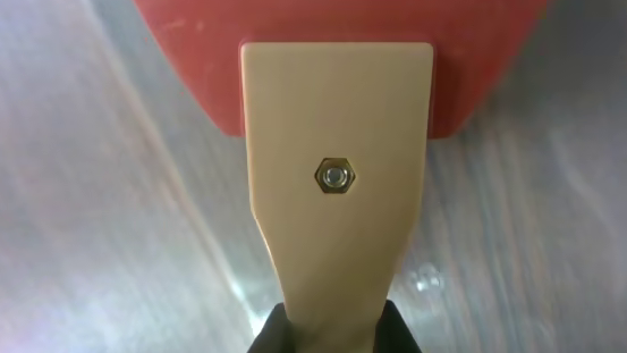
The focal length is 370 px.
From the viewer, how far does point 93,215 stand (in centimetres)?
17.1

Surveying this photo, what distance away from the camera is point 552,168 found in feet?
0.388

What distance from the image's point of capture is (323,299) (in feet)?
0.247

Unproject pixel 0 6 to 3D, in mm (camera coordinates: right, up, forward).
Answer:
(-125, 68, 152)

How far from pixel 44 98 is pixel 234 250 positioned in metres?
0.103

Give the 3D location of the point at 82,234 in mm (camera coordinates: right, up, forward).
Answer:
(-110, -28, 176)

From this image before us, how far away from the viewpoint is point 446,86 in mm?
68

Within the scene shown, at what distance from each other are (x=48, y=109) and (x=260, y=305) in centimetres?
12.4

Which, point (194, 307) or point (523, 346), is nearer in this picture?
point (523, 346)

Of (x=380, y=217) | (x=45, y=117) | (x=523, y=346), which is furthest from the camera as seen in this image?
(x=45, y=117)

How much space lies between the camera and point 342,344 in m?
0.077

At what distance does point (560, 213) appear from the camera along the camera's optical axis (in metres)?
0.121

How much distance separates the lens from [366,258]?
0.240 ft

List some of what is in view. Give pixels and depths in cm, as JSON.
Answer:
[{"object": "scraper", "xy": [337, 153], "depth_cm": 6.8}]

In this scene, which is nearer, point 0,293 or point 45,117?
point 45,117

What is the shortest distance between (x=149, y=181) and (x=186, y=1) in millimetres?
107

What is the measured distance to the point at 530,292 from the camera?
132 millimetres
